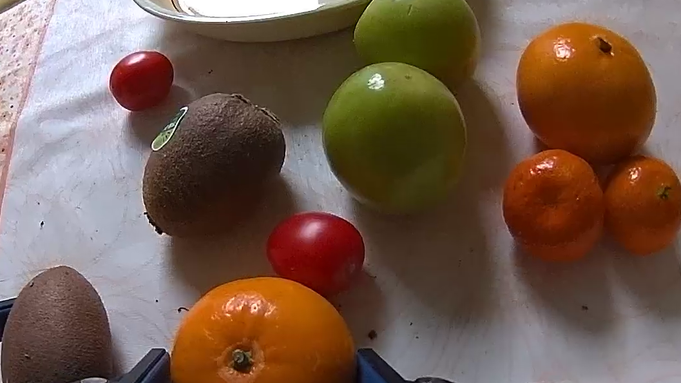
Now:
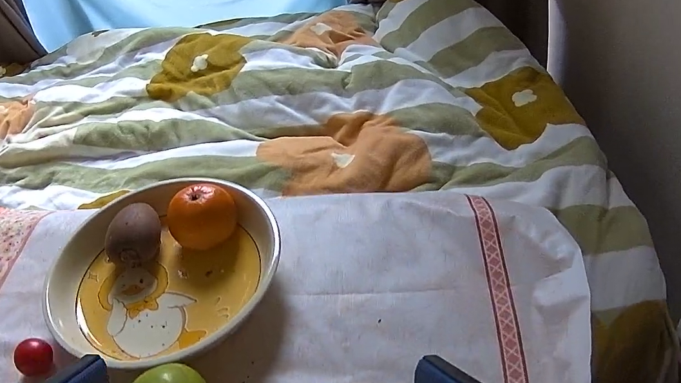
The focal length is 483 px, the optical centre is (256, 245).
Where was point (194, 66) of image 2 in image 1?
out of view
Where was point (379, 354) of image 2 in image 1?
out of view
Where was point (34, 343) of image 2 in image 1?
[136, 58]
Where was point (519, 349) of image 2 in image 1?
out of view
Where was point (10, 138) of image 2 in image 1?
out of view
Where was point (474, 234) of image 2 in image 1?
out of view
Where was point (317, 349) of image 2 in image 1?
out of view
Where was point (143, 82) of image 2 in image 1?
out of view
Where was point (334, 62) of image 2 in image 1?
out of view
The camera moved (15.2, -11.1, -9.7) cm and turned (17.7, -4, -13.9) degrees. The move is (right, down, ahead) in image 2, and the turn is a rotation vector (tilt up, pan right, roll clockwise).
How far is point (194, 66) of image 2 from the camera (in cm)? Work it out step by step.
Match in image 1: out of view, so can't triangulate
Estimated depth ≈ 104.4 cm
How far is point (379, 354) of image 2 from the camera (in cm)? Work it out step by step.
Match in image 1: out of view, so can't triangulate
Estimated depth ≈ 31.8 cm
